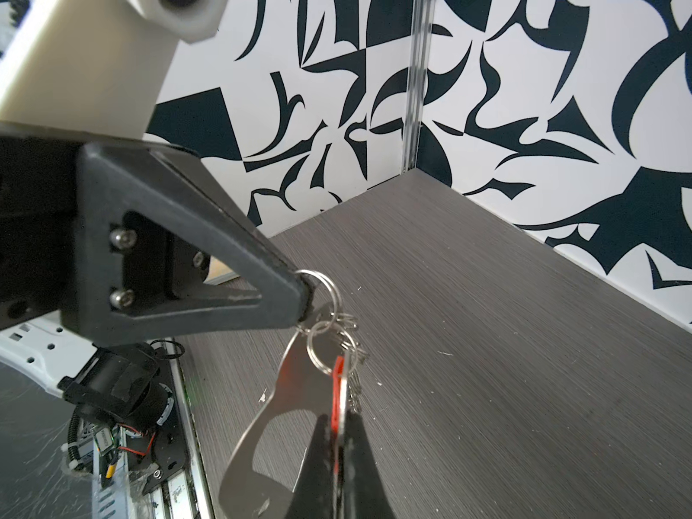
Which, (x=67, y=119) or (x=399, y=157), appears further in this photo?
(x=399, y=157)

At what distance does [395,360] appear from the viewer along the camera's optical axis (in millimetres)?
464

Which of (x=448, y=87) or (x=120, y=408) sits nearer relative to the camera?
(x=120, y=408)

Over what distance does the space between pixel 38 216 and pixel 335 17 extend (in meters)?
0.662

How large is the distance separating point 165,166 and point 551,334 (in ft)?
1.865

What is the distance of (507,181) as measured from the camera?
66.4 centimetres

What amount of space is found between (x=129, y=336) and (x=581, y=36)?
67.7 centimetres

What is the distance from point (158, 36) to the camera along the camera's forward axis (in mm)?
102

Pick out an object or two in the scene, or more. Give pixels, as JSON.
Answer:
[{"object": "flat silvery metal plate", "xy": [274, 431]}, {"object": "red key tag", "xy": [337, 382]}]

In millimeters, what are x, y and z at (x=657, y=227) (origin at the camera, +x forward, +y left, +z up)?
(482, -502, 48)

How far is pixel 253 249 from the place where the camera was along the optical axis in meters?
0.098

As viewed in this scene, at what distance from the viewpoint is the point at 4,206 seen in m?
0.075

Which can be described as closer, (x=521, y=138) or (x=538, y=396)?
(x=538, y=396)

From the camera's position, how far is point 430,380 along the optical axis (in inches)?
17.31

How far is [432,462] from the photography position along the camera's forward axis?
0.371 m

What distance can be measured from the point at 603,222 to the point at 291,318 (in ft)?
2.167

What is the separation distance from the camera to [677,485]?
34.5 centimetres

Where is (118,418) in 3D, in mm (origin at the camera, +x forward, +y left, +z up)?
(323, 260, -171)
